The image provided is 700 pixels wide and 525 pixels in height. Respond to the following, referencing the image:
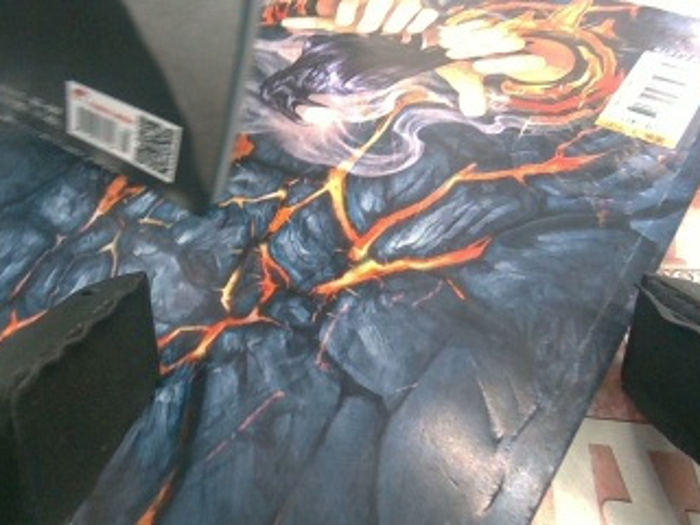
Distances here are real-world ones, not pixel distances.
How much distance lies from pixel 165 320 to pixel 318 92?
0.083 m

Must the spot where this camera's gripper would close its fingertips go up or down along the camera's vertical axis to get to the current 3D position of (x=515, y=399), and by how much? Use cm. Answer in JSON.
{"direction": "down", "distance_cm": 1.8}

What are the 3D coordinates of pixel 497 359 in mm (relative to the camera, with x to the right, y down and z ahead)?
(28, 18, 91)

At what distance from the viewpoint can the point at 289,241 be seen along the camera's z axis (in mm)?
111

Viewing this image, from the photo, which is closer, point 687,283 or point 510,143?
point 687,283

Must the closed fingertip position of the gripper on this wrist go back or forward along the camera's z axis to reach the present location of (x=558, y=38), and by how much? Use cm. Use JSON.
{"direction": "forward", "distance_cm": 3.9}

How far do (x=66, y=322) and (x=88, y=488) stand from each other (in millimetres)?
23

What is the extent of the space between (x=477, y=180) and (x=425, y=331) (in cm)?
4.4

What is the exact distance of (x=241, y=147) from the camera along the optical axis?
0.133 m

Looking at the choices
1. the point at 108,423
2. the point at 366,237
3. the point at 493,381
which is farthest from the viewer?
the point at 366,237

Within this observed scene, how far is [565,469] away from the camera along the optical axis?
0.281ft

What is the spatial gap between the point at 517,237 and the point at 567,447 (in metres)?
0.045

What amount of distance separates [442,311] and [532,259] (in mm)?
24

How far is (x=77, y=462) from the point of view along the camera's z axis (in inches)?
2.42

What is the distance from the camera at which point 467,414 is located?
0.279 ft

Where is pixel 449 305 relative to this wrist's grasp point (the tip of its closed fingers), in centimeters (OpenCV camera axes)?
(1.2, 0.2, -1.4)

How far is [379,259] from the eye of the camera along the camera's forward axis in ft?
0.350

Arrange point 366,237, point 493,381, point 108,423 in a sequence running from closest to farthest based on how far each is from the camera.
point 108,423
point 493,381
point 366,237

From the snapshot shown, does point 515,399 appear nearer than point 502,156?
Yes

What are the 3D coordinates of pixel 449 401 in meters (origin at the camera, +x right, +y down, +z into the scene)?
(0.018, 0.025, 0.087)

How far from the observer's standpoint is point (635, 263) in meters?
0.100

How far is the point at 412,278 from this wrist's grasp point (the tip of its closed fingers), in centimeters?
1.1

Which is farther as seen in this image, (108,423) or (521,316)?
(521,316)

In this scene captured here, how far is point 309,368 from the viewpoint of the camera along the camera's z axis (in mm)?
93

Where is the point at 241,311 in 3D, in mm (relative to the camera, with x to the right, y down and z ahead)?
(-23, 10, 101)

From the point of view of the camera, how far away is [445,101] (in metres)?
0.137

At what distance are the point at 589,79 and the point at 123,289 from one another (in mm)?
135
